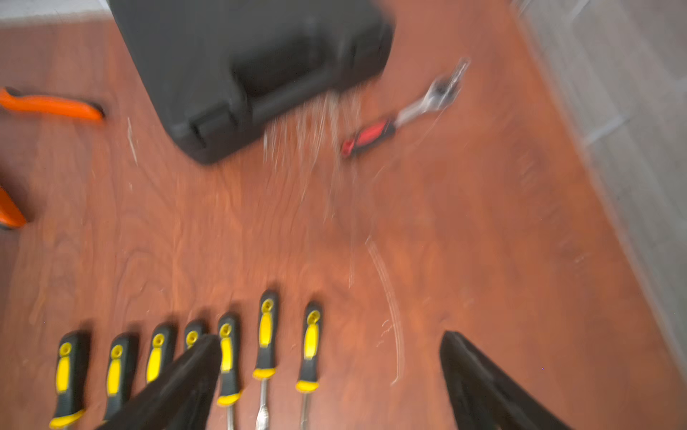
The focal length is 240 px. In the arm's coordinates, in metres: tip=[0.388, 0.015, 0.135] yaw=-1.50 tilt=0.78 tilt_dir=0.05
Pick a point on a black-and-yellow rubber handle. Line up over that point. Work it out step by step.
Black-and-yellow rubber handle: at (75, 344)
Where the gripper would land: (332, 320)
Gap right in the image ≈ -0.210 m
Gap up in the image ≈ -0.018 m
Image right, in the arm's axes = (cos(yaw), sin(yaw)) = (cos(-1.50), sin(-1.50)) = (0.071, -0.997)
Image up, in the arm's axes = (-sin(yaw), cos(yaw)) = (0.997, 0.071)
Move = gap right × image right + gap up × image up = -0.210 × (0.071, -0.997) + (-0.018) × (0.997, 0.071) = (-0.033, 0.208) m
Goal = tip + move = (0.388, 0.015) + (-0.033, 0.208) = (0.355, 0.223) m
Length of the move = √((-0.033)² + 0.208²) = 0.211 m
Lined up before moving (within 0.02 m)? 0.211 ≥ 0.02, so no
